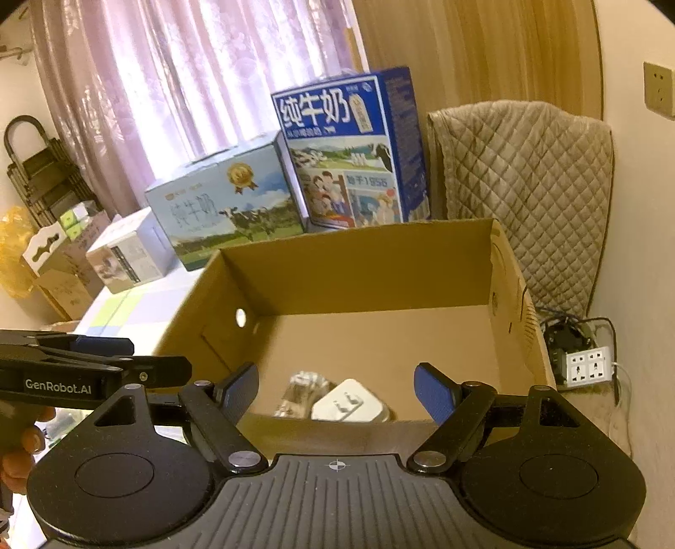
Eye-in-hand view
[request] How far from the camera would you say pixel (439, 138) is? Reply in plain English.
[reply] In this image, the depth of pixel (439, 138) is roughly 46.9 cm.
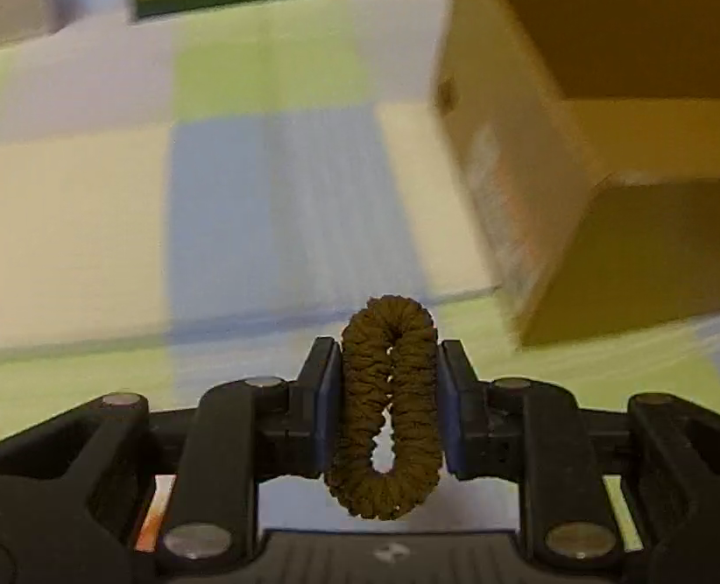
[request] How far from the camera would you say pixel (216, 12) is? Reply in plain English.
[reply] In this image, the depth of pixel (216, 12) is roughly 51.8 cm.
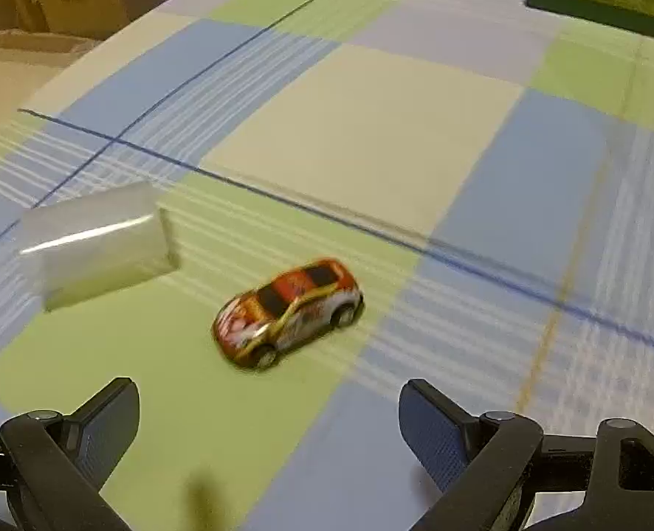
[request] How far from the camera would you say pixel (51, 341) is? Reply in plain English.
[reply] In this image, the depth of pixel (51, 341) is roughly 23.7 cm.
